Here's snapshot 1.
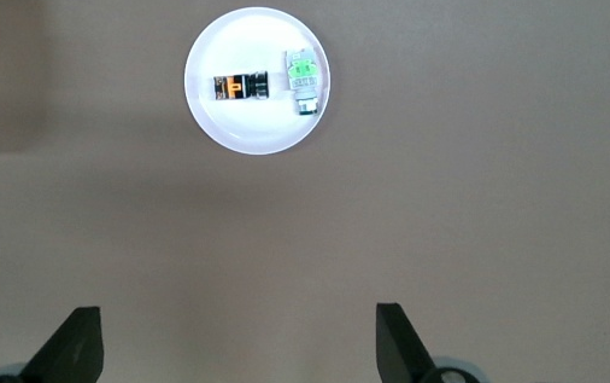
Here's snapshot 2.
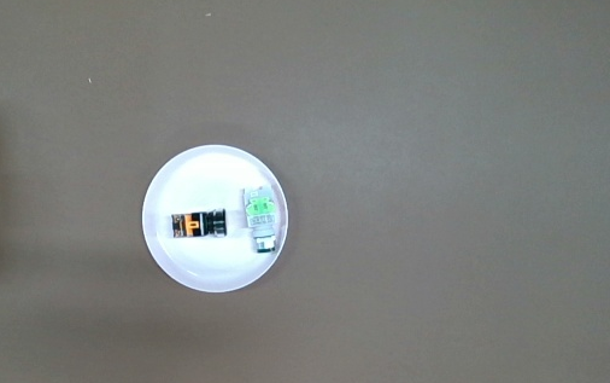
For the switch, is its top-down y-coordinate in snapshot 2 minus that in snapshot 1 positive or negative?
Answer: positive
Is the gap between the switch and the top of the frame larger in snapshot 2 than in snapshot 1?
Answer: yes
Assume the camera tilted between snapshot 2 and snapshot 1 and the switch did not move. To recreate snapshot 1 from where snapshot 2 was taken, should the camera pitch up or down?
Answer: down
